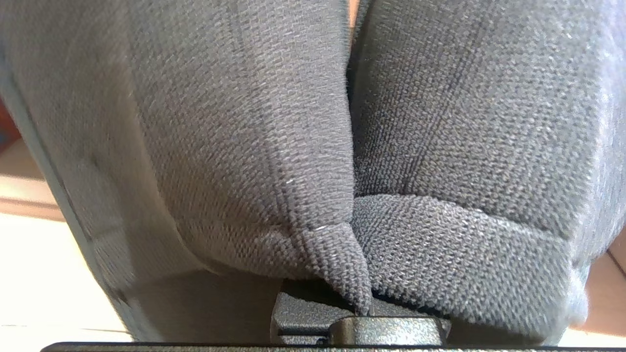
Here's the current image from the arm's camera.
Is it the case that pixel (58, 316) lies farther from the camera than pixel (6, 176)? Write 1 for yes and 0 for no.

0

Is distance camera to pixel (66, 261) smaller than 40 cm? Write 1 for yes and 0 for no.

0

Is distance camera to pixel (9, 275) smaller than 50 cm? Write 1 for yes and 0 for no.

0

